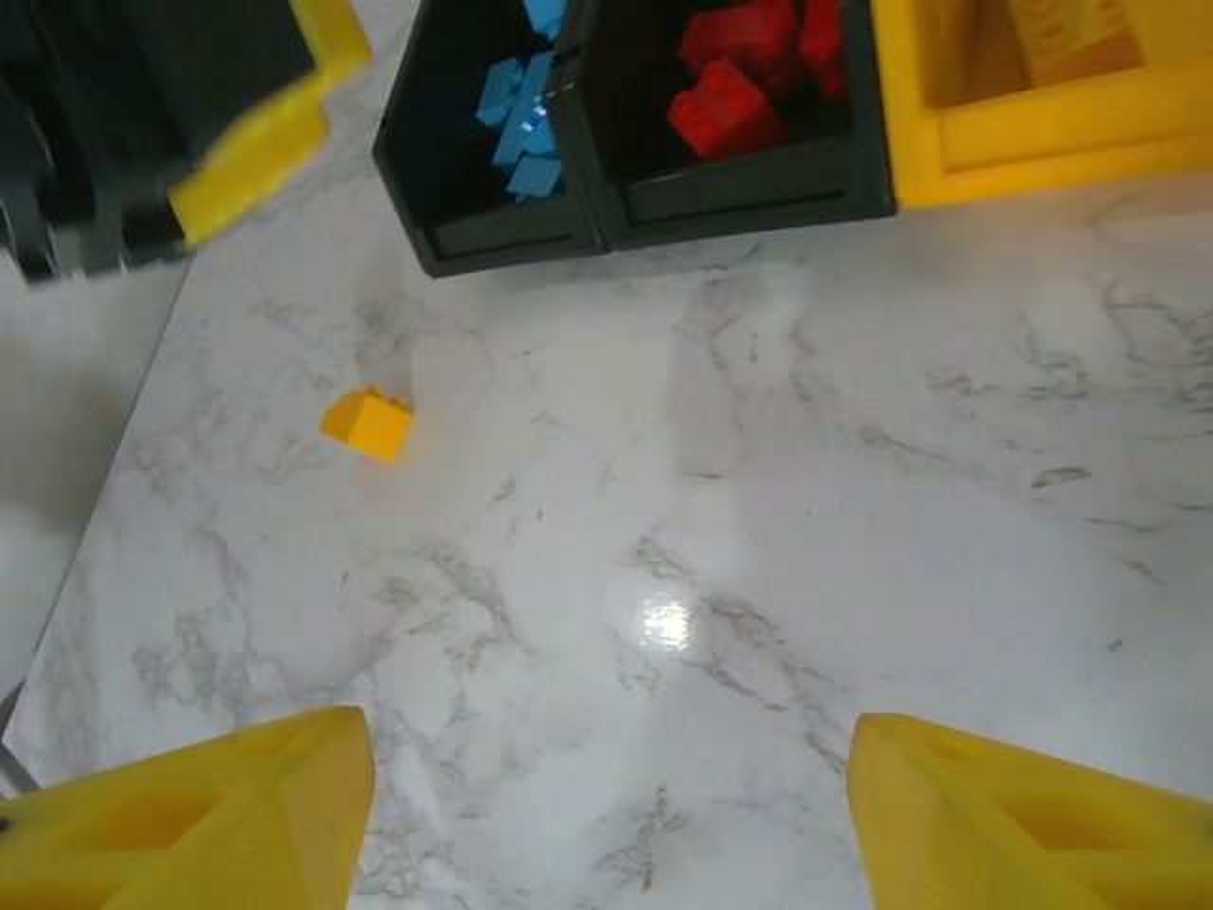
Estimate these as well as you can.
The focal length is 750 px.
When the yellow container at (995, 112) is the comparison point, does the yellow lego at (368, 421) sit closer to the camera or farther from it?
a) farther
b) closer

a)

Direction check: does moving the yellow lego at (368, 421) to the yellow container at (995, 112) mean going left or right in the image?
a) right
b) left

a)

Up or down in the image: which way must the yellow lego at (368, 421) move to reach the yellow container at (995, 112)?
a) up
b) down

a)

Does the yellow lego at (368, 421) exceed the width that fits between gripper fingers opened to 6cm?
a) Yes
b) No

b)

